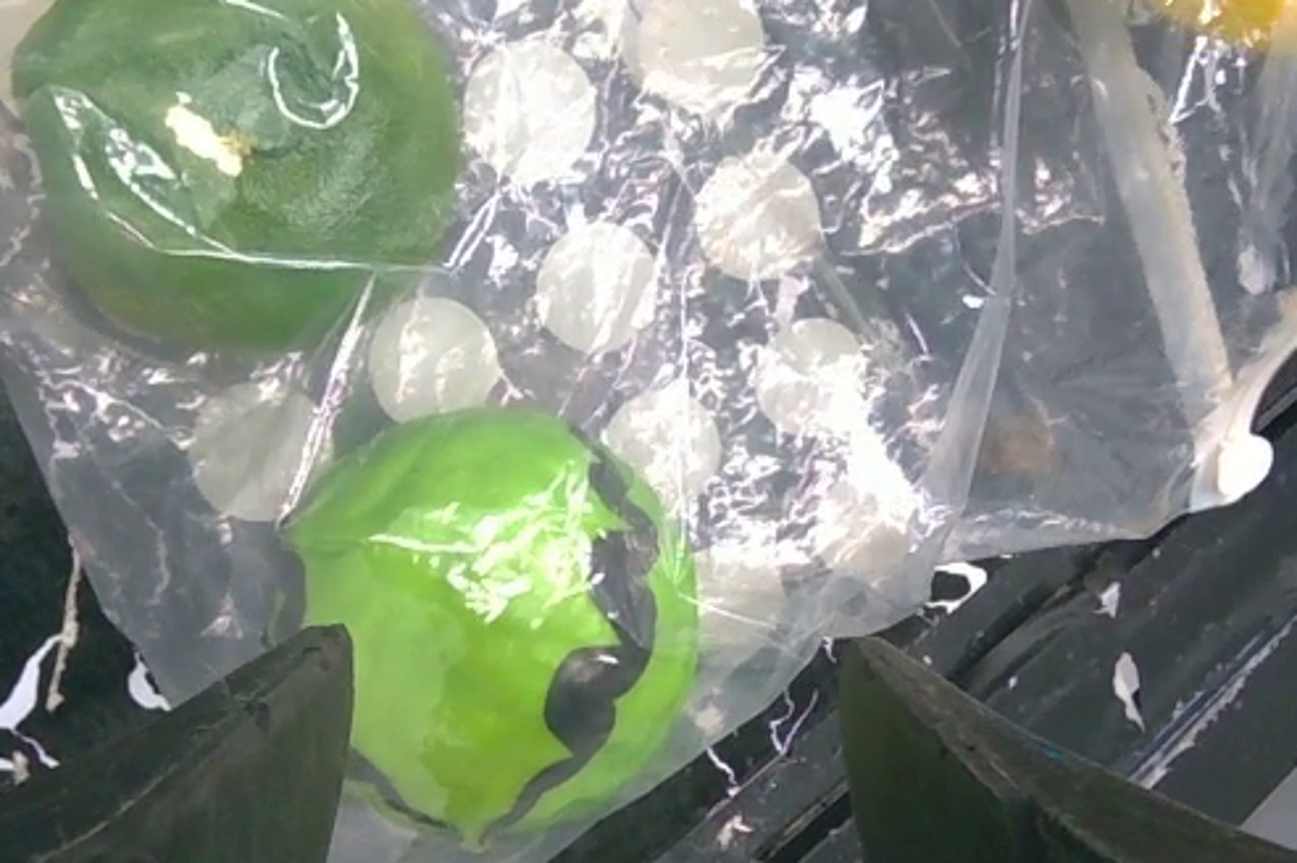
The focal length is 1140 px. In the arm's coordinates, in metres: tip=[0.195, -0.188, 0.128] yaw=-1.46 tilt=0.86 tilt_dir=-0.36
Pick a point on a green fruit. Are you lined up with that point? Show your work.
Green fruit: pixel (238, 103)
Where the gripper would land if it went straight down: (485, 599)
Gap right in the image ≈ -0.032 m
Gap up in the image ≈ 0.077 m
Image right, in the arm's axes = (cos(yaw), sin(yaw)) = (cos(-1.46), sin(-1.46)) = (0.111, -0.994)
Image up, in the arm's axes = (-sin(yaw), cos(yaw)) = (0.994, 0.111)
Move = gap right × image right + gap up × image up = -0.032 × (0.111, -0.994) + 0.077 × (0.994, 0.111) = (0.073, 0.040) m
New position = tip + move = (0.195, -0.188) + (0.073, 0.040) = (0.268, -0.148) m
Length of the move = √(0.073² + 0.040²) = 0.083 m
Lined up (within 0.02 m)? 0.083 ≥ 0.02, so no
